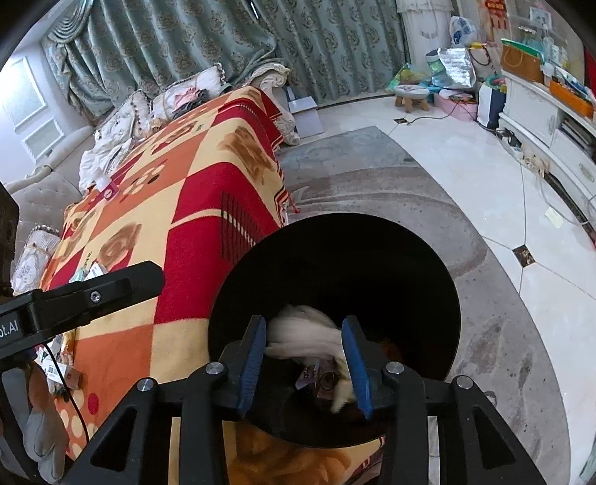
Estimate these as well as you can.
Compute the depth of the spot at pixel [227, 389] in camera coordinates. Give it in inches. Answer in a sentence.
The spot at pixel [227, 389] appears at a camera distance of 2.6 inches.
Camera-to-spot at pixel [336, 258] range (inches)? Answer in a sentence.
The z-distance from the camera to the spot at pixel [336, 258] is 9.7 inches.
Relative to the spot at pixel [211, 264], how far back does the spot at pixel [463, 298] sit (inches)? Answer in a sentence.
Taking the spot at pixel [211, 264] as the reference, the spot at pixel [463, 298] is farther away by 12.6 inches.
